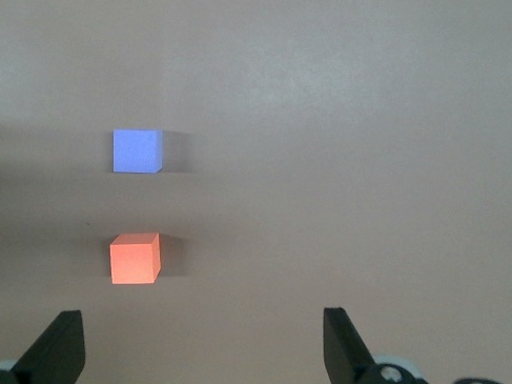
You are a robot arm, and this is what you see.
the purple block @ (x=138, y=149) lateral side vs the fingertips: left
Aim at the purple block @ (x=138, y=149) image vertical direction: up
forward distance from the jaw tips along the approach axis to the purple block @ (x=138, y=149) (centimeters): 42
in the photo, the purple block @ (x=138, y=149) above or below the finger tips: above
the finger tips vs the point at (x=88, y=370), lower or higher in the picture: higher
